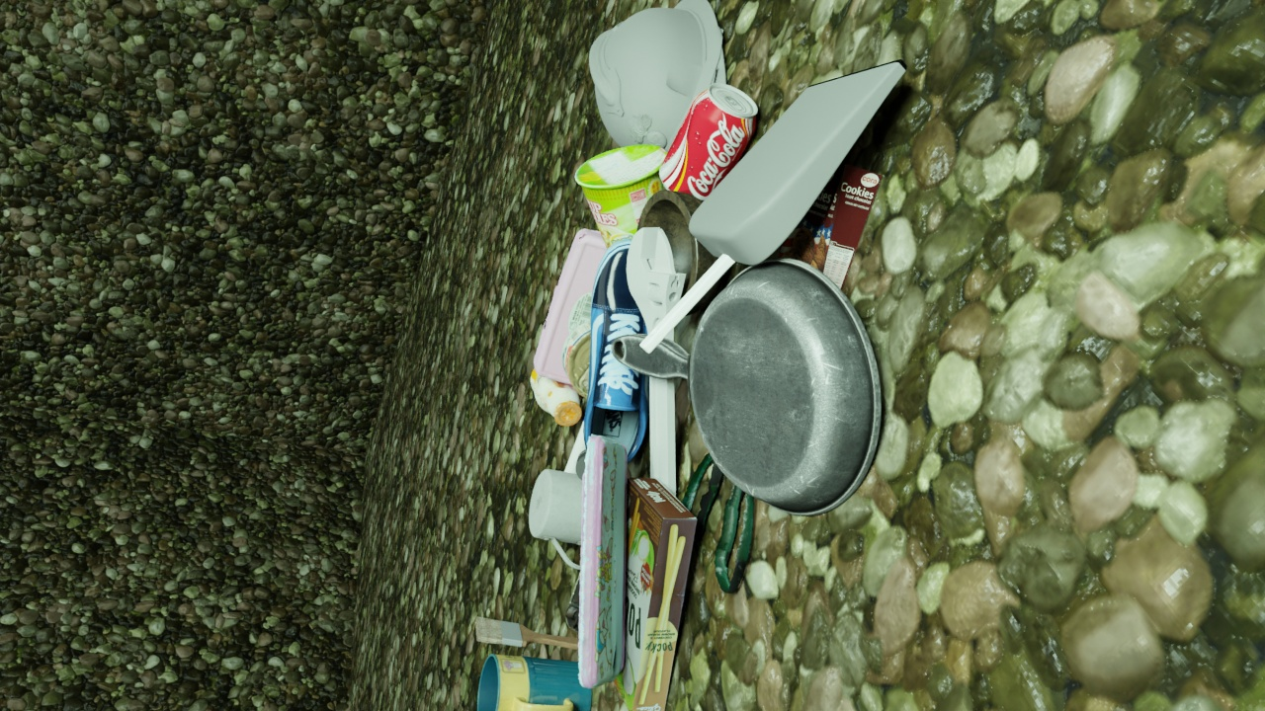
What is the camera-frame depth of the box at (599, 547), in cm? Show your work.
Edges: (604, 437), (601, 684)
Physical span across the view ≈ 22.5 cm
Span in pixels = sqrt((604 - 601)^2 + (684 - 437)^2) = 247 px
Focal length ≈ 910 px
Distance = focal length * physical span / span in pixels = 910 * 22.5 / 247 = 82.9 cm
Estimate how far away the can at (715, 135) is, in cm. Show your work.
Edges: (738, 89), (684, 193)
Physical span across the view ≈ 11.2 cm
Span in pixels = sqrt((738 - 684)^2 + (193 - 89)^2) = 117 px
Distance = focal length * physical span / span in pixels = 910 * 11.2 / 117 = 87.1 cm
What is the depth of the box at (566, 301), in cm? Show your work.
Edges: (588, 228), (548, 379)
Physical span across the view ≈ 19.3 cm
Span in pixels = sqrt((588 - 548)^2 + (379 - 228)^2) = 156 px
Distance = focal length * physical span / span in pixels = 910 * 19.3 / 156 = 112.6 cm
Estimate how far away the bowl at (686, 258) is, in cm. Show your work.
Edges: (657, 191), (717, 292)
Physical span across the view ≈ 11.2 cm
Span in pixels = sqrt((717 - 657)^2 + (292 - 191)^2) = 117 px
Distance = focal length * physical span / span in pixels = 910 * 11.2 / 117 = 87.1 cm
